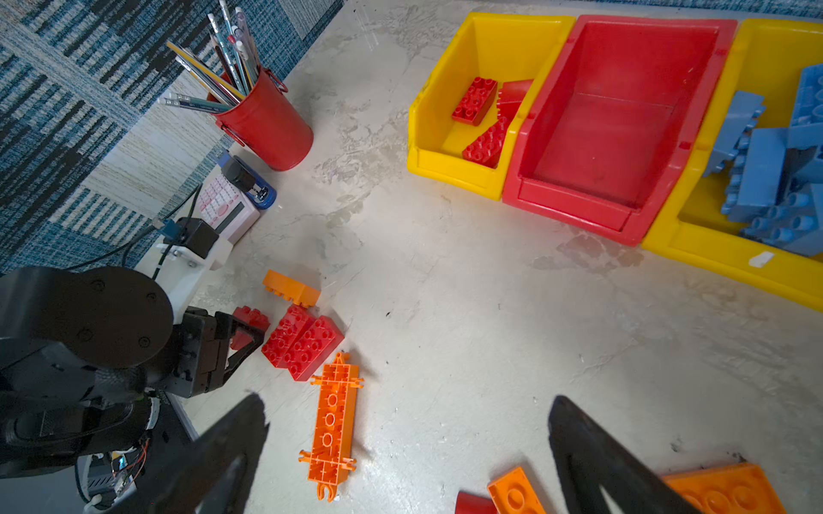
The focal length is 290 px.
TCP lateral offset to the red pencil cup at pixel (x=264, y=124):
20.3 centimetres to the left
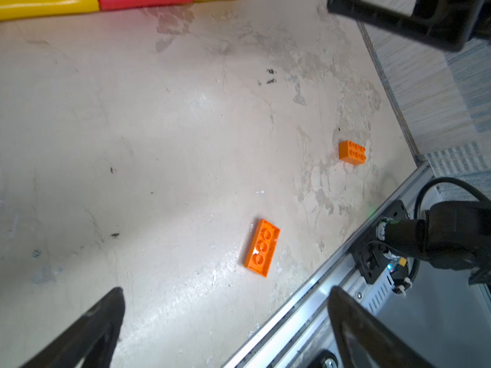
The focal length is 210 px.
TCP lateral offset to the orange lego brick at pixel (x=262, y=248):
4.8 centimetres to the right
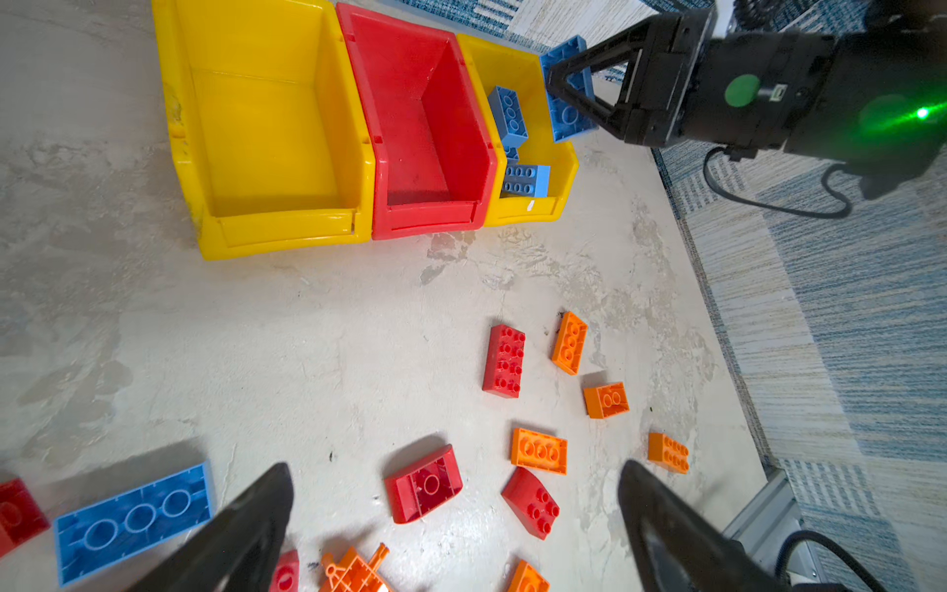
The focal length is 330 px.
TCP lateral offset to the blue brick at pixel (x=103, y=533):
19.1 centimetres to the left
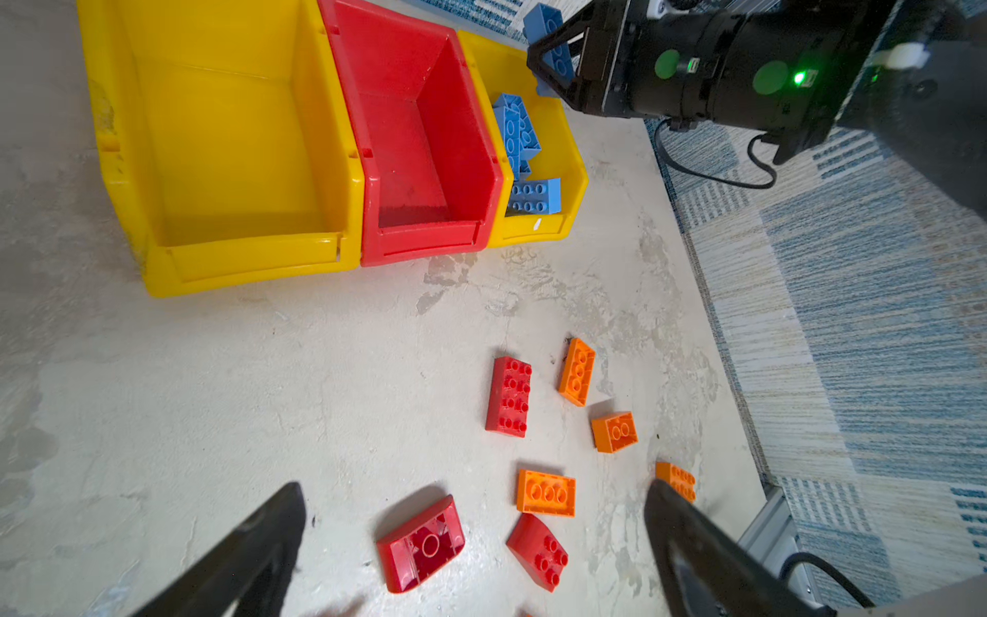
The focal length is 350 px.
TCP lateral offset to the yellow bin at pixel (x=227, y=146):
18.4 centimetres to the left
